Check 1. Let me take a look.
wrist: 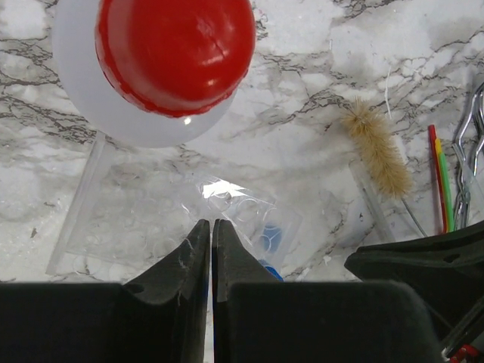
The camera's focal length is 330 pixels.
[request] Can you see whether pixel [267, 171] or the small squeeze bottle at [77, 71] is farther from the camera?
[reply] I'd go with pixel [267, 171].
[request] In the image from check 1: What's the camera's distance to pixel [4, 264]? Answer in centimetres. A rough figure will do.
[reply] It's about 19 cm away.
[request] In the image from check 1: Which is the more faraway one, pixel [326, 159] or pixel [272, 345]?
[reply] Looks like pixel [326, 159].
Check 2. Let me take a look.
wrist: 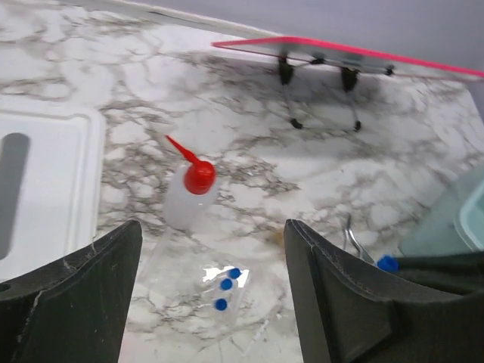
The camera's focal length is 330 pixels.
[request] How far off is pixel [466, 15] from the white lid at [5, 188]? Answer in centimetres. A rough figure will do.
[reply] The distance is about 92 cm.
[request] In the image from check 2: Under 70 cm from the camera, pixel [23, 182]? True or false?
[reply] True.
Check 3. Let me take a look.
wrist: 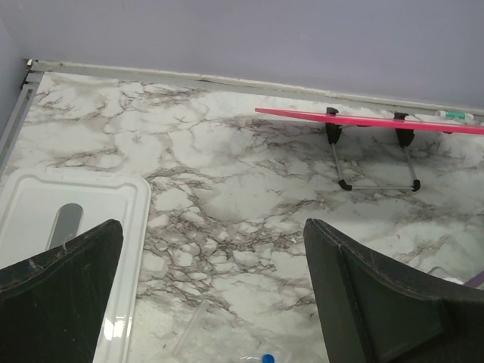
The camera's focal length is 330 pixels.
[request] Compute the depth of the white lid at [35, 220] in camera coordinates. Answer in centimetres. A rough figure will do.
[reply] 45 cm or so.
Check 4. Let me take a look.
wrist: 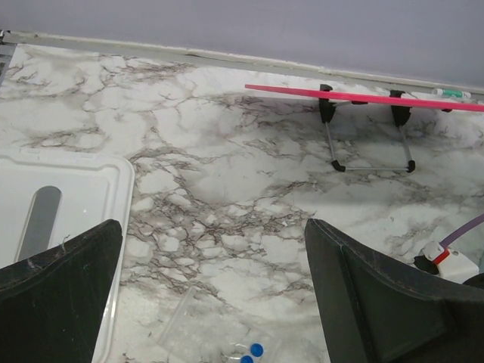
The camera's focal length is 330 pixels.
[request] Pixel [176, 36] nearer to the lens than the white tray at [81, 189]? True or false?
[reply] False.
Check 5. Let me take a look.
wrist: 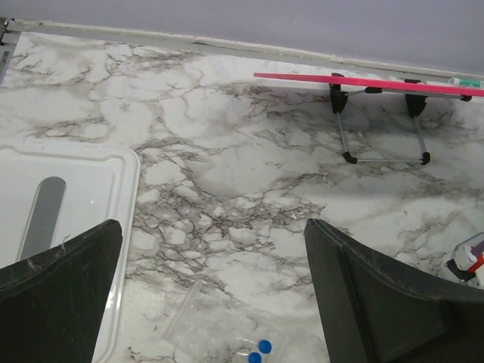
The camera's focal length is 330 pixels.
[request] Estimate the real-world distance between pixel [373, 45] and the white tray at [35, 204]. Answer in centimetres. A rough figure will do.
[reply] Just about 63 cm.
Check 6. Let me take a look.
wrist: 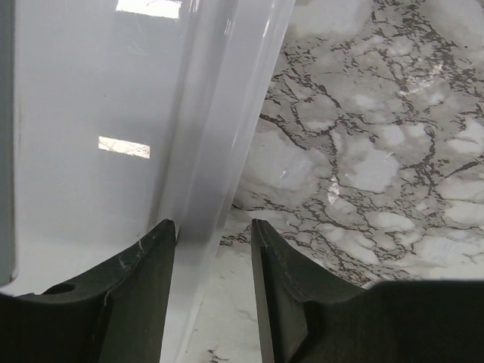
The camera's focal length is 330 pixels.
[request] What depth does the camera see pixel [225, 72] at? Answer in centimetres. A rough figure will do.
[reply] 13 cm, roughly.
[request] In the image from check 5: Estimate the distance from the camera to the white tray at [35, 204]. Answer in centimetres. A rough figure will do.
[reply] Its depth is about 41 cm.
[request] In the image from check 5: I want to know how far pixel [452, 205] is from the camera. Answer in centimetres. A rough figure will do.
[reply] The camera is 54 cm from pixel [452, 205].
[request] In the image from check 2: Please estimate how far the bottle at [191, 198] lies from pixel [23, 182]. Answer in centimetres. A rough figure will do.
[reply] My estimate is 22 cm.
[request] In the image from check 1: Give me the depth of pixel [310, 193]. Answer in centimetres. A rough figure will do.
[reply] About 25 cm.
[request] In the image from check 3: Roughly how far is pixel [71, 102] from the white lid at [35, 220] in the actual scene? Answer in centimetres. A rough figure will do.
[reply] Looks like 23 cm.
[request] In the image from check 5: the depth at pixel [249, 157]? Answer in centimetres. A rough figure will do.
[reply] That's 51 cm.
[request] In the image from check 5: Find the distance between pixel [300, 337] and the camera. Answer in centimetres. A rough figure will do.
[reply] It's about 42 cm away.
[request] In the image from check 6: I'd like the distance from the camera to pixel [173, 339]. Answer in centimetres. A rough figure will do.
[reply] It's about 19 cm away.
